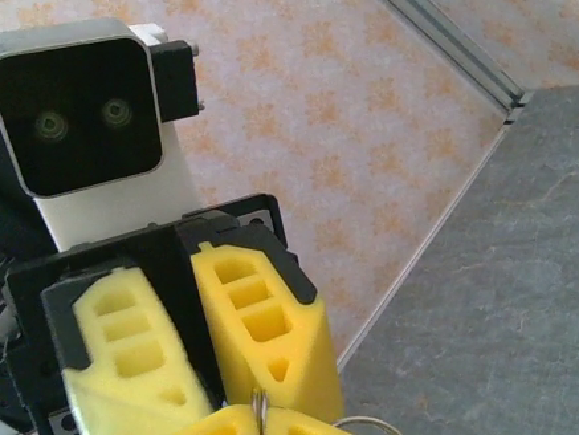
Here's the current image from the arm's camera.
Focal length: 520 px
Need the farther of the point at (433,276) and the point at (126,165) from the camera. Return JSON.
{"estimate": "point at (433,276)"}
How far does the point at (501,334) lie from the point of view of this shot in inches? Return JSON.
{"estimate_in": 20.9}
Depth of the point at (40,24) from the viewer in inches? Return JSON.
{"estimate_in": 25.8}
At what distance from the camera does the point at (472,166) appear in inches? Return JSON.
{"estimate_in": 33.0}
